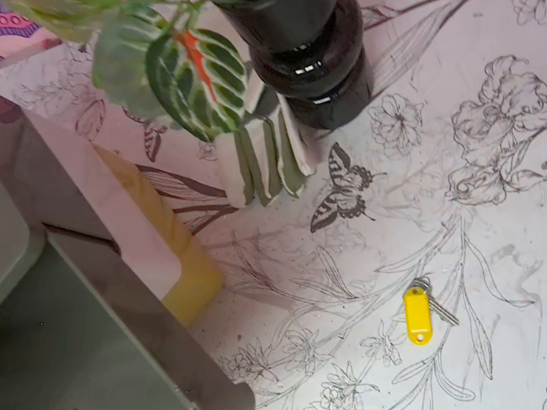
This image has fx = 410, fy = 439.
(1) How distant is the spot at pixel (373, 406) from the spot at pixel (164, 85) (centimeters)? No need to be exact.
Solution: 29 cm
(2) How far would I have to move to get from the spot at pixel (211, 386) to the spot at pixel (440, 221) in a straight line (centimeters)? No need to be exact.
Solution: 25 cm
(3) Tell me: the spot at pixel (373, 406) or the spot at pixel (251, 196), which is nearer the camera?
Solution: The spot at pixel (373, 406)
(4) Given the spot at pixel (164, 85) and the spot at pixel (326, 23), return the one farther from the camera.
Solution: The spot at pixel (326, 23)
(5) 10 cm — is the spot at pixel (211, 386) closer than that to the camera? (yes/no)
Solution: No
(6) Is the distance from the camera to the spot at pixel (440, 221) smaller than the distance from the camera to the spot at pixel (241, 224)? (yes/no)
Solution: Yes
